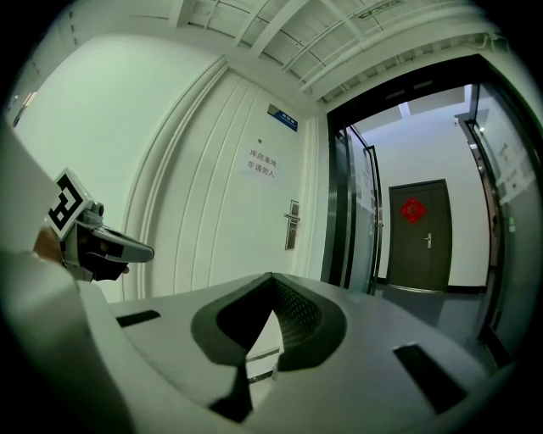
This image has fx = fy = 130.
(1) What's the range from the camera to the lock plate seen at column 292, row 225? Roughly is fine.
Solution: 84 centimetres, roughly.
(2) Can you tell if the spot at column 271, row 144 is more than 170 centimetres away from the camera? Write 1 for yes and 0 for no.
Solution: 0
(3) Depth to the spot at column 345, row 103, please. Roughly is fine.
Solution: Roughly 107 centimetres.
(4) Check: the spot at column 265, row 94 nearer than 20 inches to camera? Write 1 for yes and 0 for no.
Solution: 0
